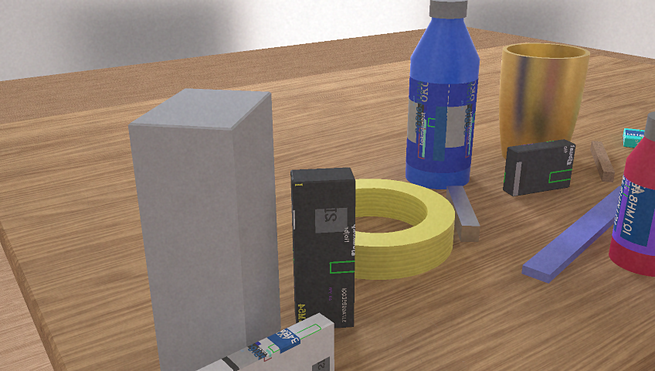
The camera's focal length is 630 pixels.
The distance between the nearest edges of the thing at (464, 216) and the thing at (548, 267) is 1.7 inches.
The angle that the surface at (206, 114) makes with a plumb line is 90 degrees.
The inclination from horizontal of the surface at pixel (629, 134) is 2 degrees.
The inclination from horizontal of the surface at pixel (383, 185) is 2 degrees.
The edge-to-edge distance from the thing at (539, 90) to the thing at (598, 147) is 1.0 inches.
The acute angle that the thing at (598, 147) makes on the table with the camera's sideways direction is 75 degrees.
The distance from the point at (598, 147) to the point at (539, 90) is 4.2 inches.
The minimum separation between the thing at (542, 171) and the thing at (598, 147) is 1.4 inches.
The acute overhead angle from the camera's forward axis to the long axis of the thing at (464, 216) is 2 degrees.
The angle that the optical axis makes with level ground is 23 degrees.
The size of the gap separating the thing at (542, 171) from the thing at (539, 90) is 1.2 inches.
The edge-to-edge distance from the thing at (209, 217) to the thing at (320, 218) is 0.3 inches.
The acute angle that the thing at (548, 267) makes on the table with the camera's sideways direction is 48 degrees.
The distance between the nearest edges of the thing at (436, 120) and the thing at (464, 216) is 0.9 inches.
